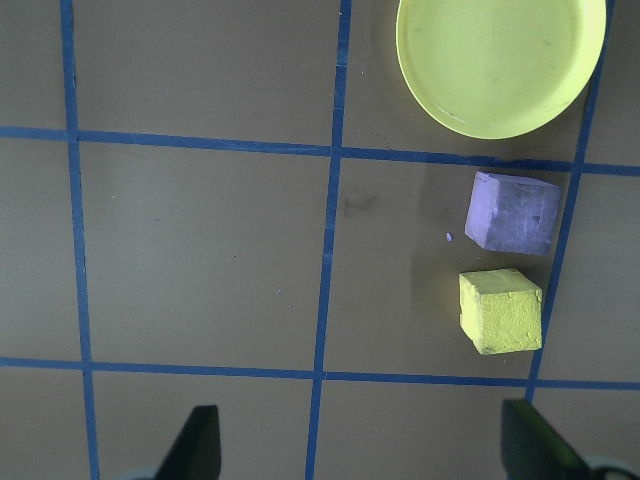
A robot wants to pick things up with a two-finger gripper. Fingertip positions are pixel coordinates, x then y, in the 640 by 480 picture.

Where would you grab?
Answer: [[474, 248], [546, 176]]

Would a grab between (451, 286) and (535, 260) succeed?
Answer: No

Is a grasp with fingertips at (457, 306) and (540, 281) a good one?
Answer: Yes

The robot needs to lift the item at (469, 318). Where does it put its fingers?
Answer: [[464, 340], [533, 275]]

